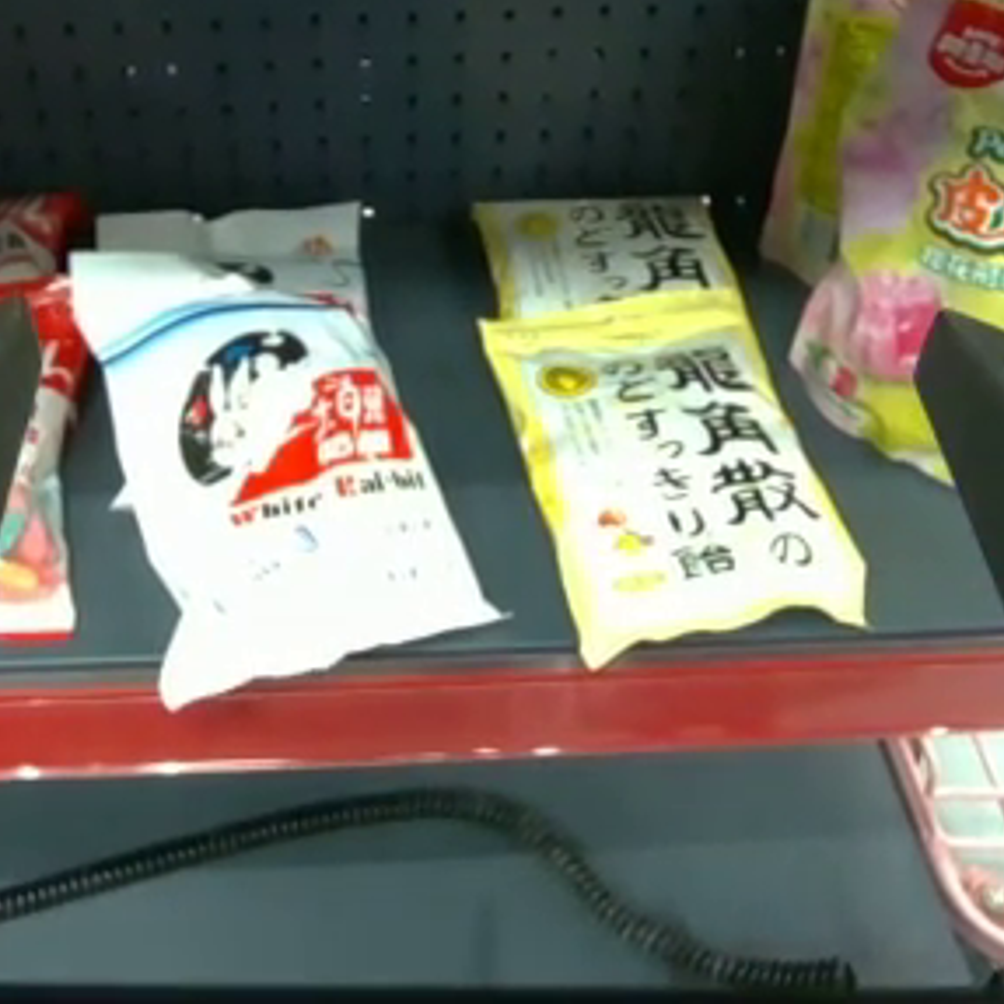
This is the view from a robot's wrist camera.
**Width across the white bag at <281, 460>, please.**
Approximately 0.117 m.

**how far away is the white bag at <281, 460> from the camera in this shot**
Approximately 0.469 m.

**Give me the depth of the yellow bag at <662, 460>.**
Approximately 0.501 m.

**Estimate how far the yellow bag at <662, 460> lies from the white bag at <281, 460> in the physical scene.**
Approximately 0.165 m.

